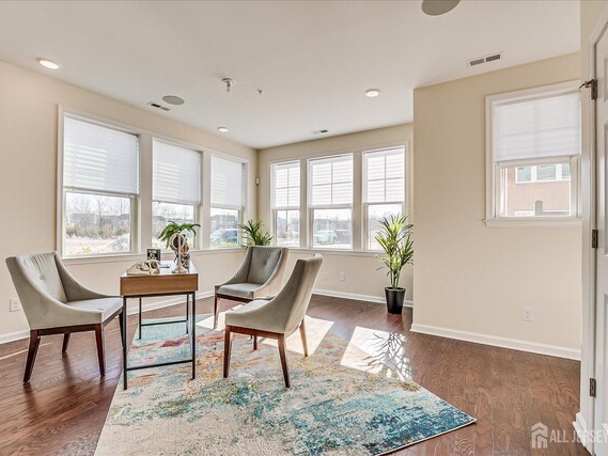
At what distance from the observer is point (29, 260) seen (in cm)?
240

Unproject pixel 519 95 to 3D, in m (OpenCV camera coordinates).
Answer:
(2.01, -1.24, 2.88)

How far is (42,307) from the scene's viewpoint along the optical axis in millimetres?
2162

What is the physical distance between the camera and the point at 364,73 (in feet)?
10.1

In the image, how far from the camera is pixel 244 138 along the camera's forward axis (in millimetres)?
5311

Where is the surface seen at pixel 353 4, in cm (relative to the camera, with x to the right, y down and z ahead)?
(34, -155, 214)

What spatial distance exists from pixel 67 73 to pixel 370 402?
405 centimetres

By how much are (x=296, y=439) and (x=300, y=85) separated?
10.4ft

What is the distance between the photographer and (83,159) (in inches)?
141

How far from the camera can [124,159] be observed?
396 cm

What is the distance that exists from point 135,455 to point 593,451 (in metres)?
2.23

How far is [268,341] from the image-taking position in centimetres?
304

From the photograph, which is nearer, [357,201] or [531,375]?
[531,375]

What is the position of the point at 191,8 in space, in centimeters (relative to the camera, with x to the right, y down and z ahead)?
(-79, -155, 216)

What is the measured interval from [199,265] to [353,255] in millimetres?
2455

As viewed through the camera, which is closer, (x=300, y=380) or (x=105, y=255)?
(x=300, y=380)

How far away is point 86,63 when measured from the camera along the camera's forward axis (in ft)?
9.56

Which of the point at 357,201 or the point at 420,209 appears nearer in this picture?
the point at 420,209

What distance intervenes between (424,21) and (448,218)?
5.95 ft

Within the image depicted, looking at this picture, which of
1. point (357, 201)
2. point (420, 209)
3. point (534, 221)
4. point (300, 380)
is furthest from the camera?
point (357, 201)

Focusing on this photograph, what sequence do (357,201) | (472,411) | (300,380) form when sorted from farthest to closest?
1. (357,201)
2. (300,380)
3. (472,411)

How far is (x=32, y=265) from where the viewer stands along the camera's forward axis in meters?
2.41

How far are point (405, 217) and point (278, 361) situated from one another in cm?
282
